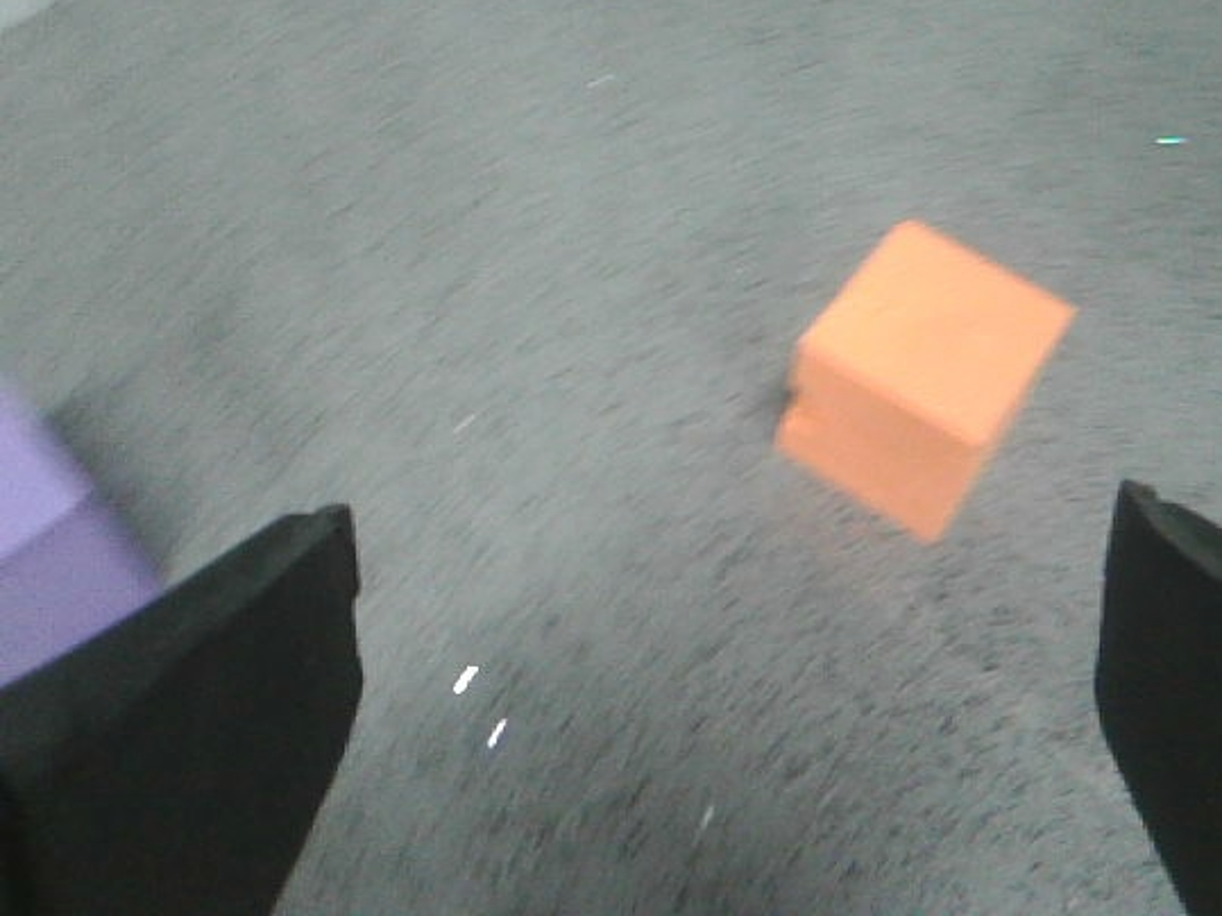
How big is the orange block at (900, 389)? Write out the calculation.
Actual span ≈ 8.4 cm
Endpoints: (841, 485), (983, 258)
Apparent span = √((983 - 841)² + (485 - 258)²) = 268 px
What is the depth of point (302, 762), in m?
0.094
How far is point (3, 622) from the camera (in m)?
0.282
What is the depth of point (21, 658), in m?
0.295
